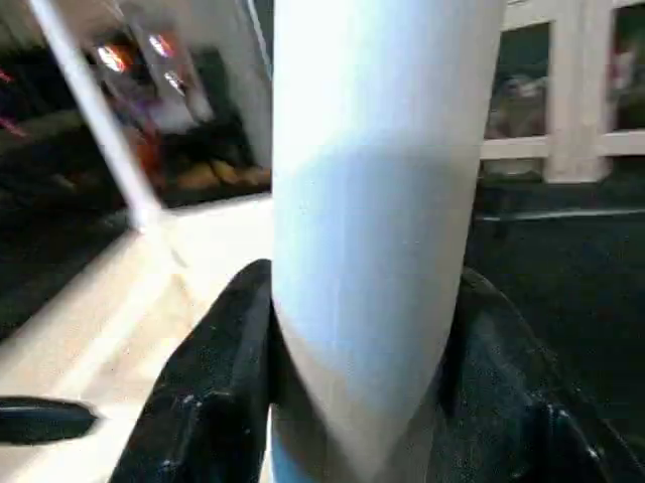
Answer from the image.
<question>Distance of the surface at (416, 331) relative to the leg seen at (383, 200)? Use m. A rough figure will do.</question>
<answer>Close to 0.03 metres.</answer>
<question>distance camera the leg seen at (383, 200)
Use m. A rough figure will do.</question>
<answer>The depth is 0.07 metres.</answer>
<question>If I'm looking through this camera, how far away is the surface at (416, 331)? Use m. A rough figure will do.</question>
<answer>0.08 metres or so.</answer>
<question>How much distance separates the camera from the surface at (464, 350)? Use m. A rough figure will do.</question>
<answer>It's 0.08 metres away.</answer>
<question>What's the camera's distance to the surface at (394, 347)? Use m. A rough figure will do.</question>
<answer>About 0.08 metres.</answer>
